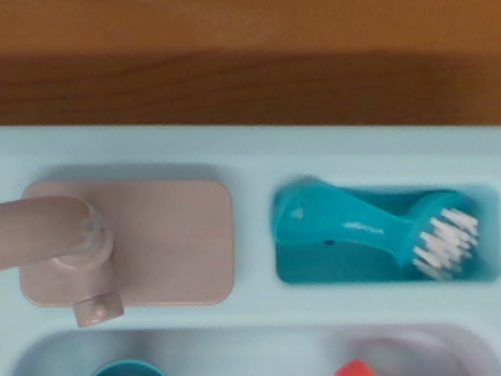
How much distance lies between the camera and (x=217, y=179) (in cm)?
44.2

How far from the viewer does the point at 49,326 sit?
43.0cm

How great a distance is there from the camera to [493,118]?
0.570 metres

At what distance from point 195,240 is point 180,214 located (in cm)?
1.1

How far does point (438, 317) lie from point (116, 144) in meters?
0.147

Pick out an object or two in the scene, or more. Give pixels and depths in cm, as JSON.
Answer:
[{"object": "teal brush", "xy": [377, 234], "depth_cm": 46.3}, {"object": "pale blue toy sink", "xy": [287, 351], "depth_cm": 50.6}]

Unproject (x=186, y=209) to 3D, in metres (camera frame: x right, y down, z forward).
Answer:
(-0.025, 0.008, 0.425)

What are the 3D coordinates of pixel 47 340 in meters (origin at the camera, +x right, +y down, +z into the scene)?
(-0.084, 0.063, 0.448)

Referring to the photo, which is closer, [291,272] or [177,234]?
[177,234]

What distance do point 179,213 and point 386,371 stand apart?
145mm

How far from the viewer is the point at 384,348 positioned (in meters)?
0.511

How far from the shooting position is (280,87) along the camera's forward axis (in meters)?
0.557

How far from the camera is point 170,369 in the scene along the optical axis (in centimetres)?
49.8

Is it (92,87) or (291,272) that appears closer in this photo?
(291,272)

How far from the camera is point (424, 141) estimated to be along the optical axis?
45.7cm

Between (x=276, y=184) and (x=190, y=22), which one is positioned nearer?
(x=276, y=184)

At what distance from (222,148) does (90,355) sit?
0.119m

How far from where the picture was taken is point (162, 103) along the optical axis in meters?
0.550
